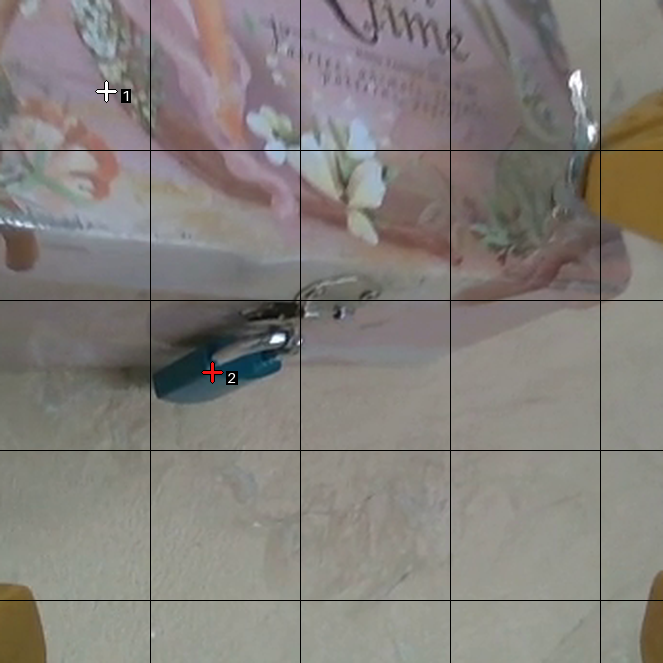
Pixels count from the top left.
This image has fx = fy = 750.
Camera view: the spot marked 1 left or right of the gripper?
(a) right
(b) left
b
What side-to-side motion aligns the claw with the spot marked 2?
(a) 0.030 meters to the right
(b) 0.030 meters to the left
b
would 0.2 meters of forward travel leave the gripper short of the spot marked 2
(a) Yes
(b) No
b
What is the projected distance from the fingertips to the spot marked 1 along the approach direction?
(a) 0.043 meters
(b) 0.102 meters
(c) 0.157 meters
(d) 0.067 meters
d
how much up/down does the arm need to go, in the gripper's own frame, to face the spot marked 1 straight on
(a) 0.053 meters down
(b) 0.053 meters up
b
